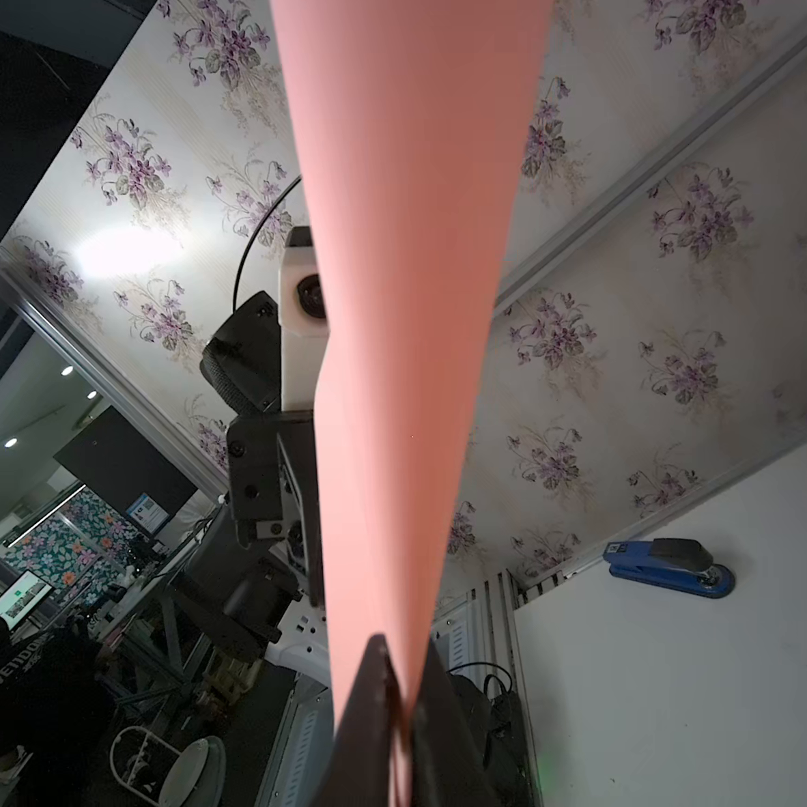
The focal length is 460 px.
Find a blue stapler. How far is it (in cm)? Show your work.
Location: (670, 563)
Edges: (665, 587), (676, 538)
Size in the image = √((676 - 665)² + (587 - 538)²) = 50 px
Real size ≈ 6.5 cm
Depth = focal length · real size / size in the image = 460 · 6.5 / 50 = 59.8 cm
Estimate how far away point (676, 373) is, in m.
0.677
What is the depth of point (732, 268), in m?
0.621
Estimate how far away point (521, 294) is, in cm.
66.3
